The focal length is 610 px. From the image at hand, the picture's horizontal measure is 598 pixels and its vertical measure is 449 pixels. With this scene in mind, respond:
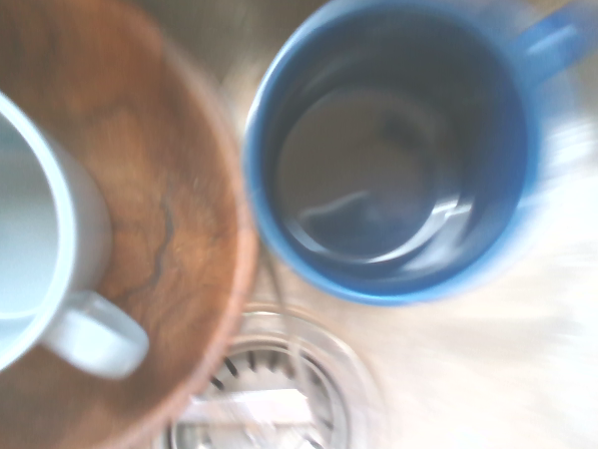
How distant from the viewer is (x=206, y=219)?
0.26 meters

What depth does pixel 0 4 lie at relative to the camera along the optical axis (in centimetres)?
25.3

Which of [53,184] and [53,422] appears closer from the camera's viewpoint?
[53,184]

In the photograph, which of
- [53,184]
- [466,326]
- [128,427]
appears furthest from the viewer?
[466,326]

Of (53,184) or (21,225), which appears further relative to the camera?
(21,225)

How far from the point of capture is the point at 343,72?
0.24m

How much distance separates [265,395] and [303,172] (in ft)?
0.37

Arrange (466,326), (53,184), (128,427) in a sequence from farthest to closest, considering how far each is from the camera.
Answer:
(466,326), (128,427), (53,184)

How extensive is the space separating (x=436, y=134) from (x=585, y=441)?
16.6 cm

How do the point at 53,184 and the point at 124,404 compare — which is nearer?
the point at 53,184

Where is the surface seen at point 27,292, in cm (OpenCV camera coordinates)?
(-11.8, 3.0, 26.7)

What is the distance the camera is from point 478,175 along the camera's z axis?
0.23 meters

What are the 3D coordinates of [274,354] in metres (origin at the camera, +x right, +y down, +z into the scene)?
(-0.012, 0.063, 0.297)

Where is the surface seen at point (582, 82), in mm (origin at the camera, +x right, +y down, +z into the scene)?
(128, -64, 278)

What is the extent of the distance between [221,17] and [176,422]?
0.19 metres

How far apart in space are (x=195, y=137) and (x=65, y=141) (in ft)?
0.20

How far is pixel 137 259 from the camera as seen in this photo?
27.3 cm

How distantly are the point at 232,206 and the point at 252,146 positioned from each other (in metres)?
0.05

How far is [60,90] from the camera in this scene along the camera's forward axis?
0.26 metres

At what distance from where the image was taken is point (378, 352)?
0.29m

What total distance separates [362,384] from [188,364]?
0.09 meters

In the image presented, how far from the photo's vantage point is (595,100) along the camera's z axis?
0.28m

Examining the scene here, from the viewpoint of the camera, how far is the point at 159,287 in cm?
27.3
